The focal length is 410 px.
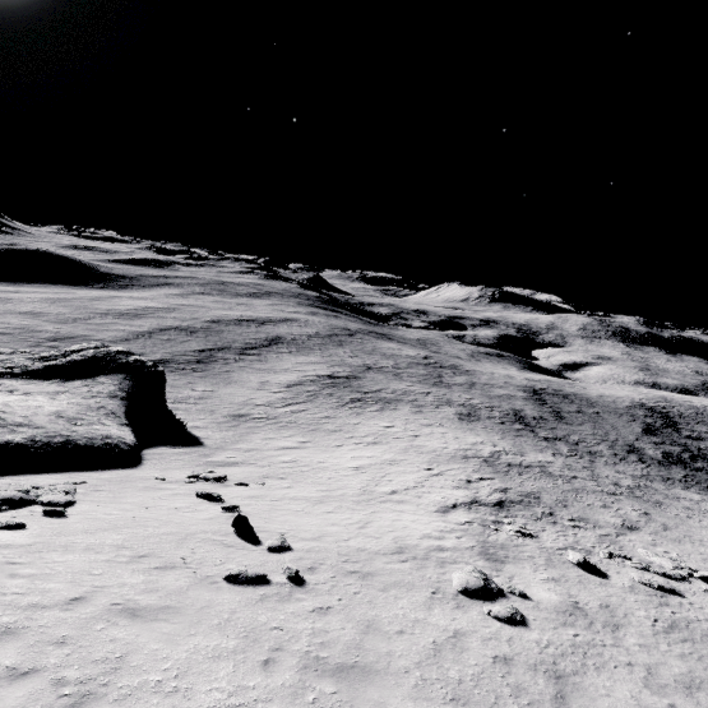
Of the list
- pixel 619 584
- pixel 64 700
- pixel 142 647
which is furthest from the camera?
pixel 619 584

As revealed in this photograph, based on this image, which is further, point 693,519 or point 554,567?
point 693,519

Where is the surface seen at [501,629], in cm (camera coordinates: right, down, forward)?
(370, 697, 1081)

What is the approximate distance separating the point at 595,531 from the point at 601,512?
420 centimetres

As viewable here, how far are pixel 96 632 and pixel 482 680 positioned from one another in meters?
7.59

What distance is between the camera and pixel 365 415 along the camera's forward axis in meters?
42.0

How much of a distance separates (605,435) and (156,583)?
172 ft

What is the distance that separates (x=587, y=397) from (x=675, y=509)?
4006 centimetres

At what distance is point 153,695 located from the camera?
257 inches

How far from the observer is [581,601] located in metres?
13.3

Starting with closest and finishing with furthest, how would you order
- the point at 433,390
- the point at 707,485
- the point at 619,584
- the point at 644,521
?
the point at 619,584
the point at 644,521
the point at 707,485
the point at 433,390

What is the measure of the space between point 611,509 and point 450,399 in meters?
26.6

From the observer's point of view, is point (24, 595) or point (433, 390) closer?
point (24, 595)

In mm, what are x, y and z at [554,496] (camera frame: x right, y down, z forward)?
(12190, 8785, 26033)

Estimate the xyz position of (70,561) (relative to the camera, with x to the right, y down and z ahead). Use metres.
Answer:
(-6.93, 5.08, 9.87)

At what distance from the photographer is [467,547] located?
53.0ft

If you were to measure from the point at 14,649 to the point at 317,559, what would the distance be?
7.62m

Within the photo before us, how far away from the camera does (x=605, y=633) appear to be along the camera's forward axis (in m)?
11.7

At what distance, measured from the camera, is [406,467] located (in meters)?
27.2

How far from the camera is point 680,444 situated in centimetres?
5180

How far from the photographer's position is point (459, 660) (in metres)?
9.22

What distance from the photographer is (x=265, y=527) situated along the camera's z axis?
14877 millimetres

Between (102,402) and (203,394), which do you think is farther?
(203,394)
